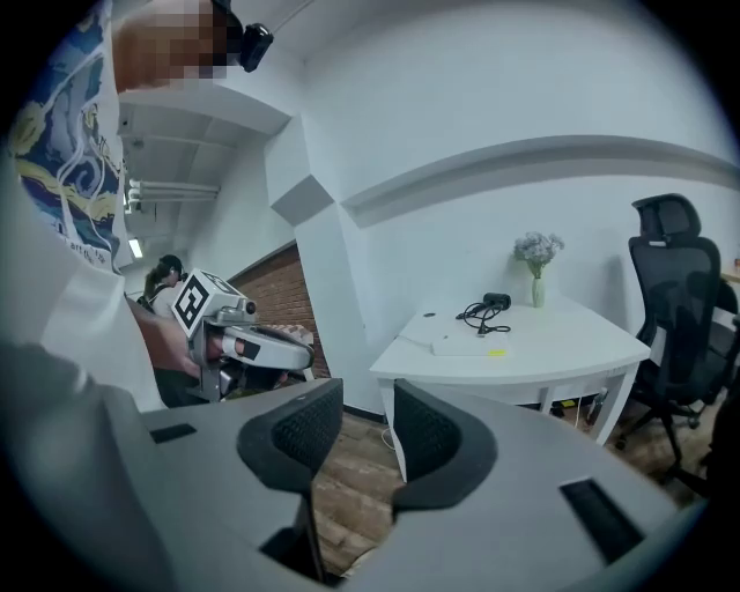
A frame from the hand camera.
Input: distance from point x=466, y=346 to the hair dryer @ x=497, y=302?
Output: 16.8 inches.
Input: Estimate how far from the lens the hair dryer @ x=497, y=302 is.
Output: 28.5 inches.
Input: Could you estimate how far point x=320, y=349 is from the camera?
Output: 61.5 inches.
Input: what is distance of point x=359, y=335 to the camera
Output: 42.0 inches.
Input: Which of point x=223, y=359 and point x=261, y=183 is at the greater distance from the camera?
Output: Point x=261, y=183.
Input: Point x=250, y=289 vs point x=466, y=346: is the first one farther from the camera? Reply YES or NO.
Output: YES.
